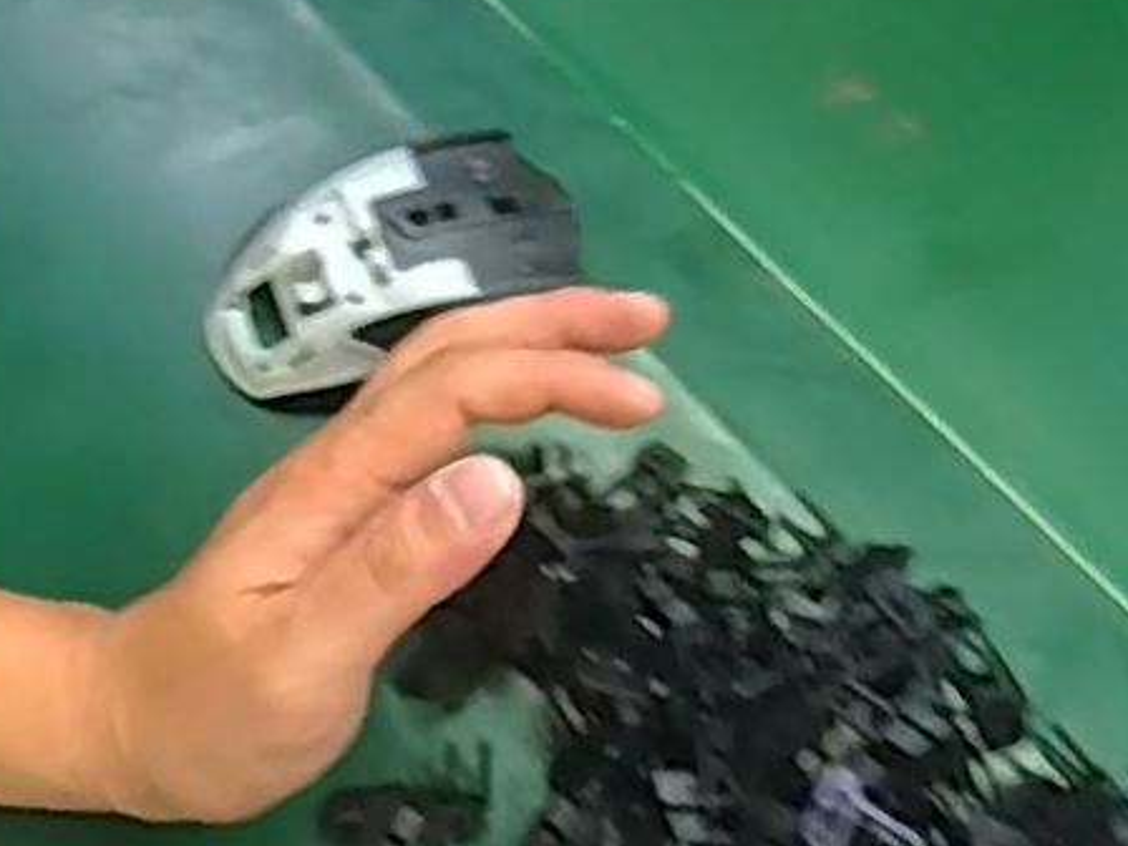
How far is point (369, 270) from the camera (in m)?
0.441
